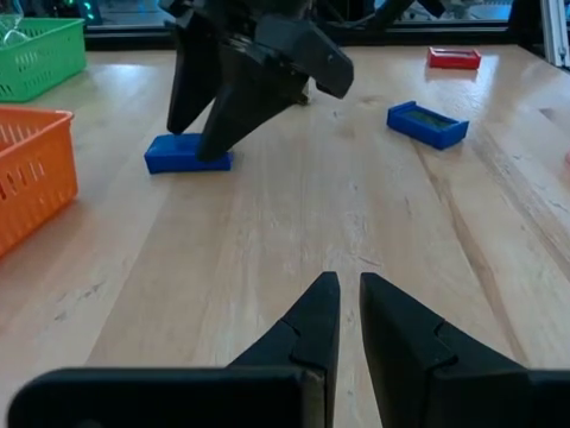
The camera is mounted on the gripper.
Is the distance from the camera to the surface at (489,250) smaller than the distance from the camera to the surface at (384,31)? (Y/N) Y
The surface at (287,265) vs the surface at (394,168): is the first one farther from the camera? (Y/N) N
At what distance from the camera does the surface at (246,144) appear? 12.9 inches or so.
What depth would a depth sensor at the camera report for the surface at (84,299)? Roughly 7.9 inches from the viewpoint.
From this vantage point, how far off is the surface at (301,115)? 14.5 inches from the camera.
